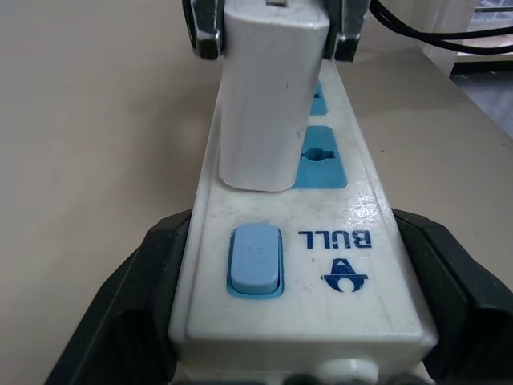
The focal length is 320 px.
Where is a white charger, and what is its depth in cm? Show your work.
Position in the image: (268, 89)
Opposite edges: (221, 92), (313, 97)
Apparent size = √((313 − 221)² + (97 − 92)²) = 92 px
True size ≈ 2.2 cm
Depth = focal length × true size ÷ apparent size = 320 × 2.2 ÷ 92 = 7.7 cm
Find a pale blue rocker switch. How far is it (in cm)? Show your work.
Position in the image: (255, 258)
Opposite edges: (229, 259), (281, 259)
Apparent size = 281 − 229 = 52 px
True size ≈ 1.2 cm
Depth = focal length × true size ÷ apparent size = 320 × 1.2 ÷ 52 = 7.4 cm
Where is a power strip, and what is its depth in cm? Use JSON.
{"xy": [298, 241], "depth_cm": 8.2}
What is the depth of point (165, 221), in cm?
8.9
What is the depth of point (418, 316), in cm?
6.7
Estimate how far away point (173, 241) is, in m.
0.079
